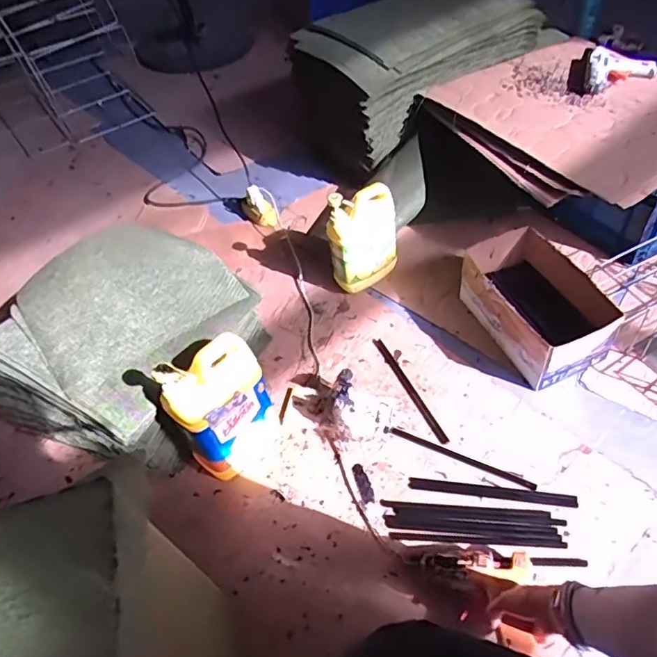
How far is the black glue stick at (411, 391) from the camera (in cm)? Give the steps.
Opposite edges: (375, 339), (446, 444)
True span ≈ 24.8 cm
Span in pixels = √((446 - 375)² + (444 - 339)²) = 127 px
Focal length ≈ 540 px
Distance from the camera = focal length · true span / span in pixels = 540 · 24.8 / 127 = 105.4 cm
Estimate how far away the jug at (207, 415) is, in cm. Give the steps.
Opposite edges: (196, 351), (252, 462)
True span ≈ 20.1 cm
Span in pixels = √((252 - 196)² + (462 - 351)²) = 124 px
Distance from the camera = focal length · true span / span in pixels = 540 · 20.1 / 124 = 87.5 cm
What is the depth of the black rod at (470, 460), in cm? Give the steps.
Opposite edges: (389, 429), (536, 487)
True span ≈ 27.9 cm
Span in pixels = √((536 - 389)² + (487 - 429)²) = 158 px
Distance from the camera = focal length · true span / span in pixels = 540 · 27.9 / 158 = 95.4 cm
